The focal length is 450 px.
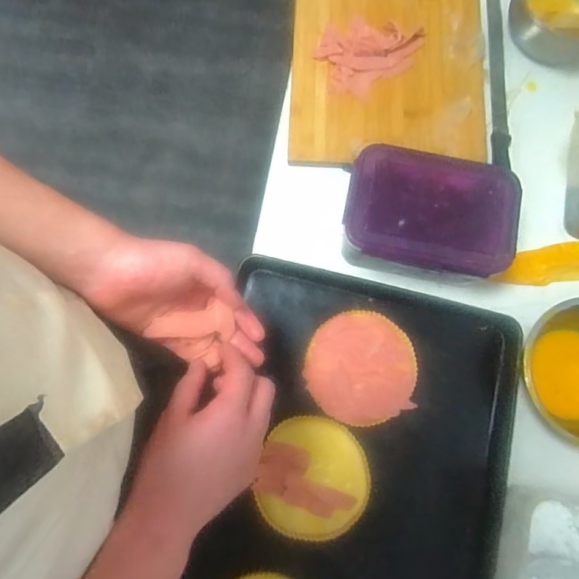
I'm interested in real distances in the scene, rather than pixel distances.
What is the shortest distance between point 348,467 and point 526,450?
24.3cm

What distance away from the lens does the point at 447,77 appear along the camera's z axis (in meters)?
0.69

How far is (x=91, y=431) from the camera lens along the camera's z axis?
27.0cm

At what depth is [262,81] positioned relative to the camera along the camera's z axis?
174.0cm

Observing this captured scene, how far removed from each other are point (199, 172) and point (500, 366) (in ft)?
4.35

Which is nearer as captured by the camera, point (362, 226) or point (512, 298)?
point (362, 226)

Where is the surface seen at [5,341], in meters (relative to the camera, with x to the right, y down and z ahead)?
(-0.160, 0.029, 0.253)

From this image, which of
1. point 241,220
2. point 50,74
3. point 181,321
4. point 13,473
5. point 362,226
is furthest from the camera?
point 50,74

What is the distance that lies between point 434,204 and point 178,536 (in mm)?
449

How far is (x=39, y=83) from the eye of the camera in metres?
1.74

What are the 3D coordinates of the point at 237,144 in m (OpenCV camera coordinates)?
(-0.191, -0.537, 1.661)

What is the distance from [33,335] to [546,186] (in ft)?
2.28

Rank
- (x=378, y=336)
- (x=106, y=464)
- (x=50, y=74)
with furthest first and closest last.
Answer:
(x=50, y=74) → (x=378, y=336) → (x=106, y=464)

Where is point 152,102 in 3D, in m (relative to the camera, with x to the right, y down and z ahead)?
(-0.524, -0.718, 1.717)

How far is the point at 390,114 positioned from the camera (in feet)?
2.24

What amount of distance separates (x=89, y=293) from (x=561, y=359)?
0.60 m

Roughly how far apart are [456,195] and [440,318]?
172mm

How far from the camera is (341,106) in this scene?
2.278ft

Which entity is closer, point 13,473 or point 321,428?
point 13,473

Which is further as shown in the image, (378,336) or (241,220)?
(241,220)

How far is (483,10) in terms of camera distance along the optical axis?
0.77 m

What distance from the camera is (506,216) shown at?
1.787ft

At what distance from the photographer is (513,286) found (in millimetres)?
644
